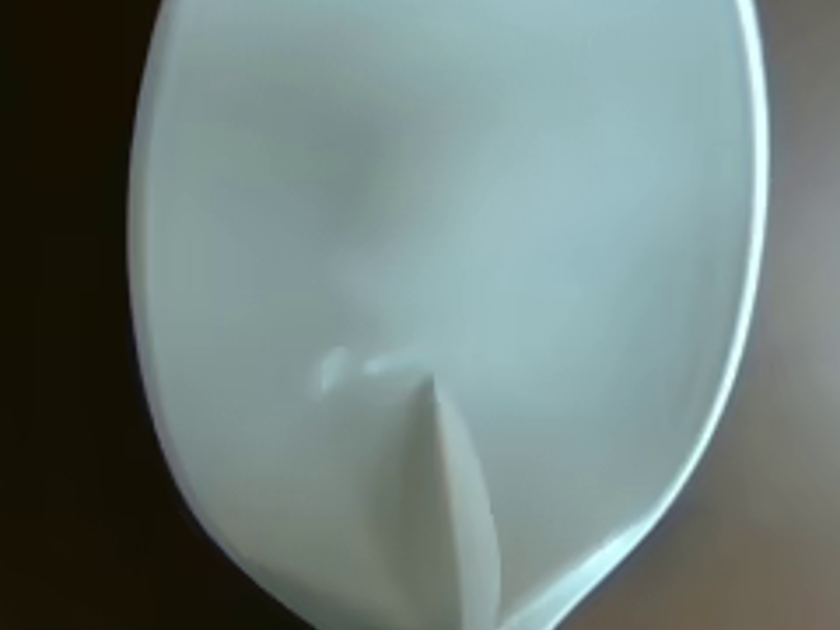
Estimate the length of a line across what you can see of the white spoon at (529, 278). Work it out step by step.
Physical span ≈ 4.3 cm
Endpoints: (134, 278), (754, 278)
Span in pixels = 754 − 134 = 620 px
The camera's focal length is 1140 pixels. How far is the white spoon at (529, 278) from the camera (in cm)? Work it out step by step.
Distance from the camera = focal length × physical span ÷ span in pixels = 1140 × 4.3 ÷ 620 = 7.9 cm
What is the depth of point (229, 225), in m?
0.076
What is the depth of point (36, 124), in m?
0.076
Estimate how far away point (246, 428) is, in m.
0.082
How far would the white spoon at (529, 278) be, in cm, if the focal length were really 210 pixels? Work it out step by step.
Distance from the camera = focal length × physical span ÷ span in pixels = 210 × 4.3 ÷ 620 = 1.5 cm
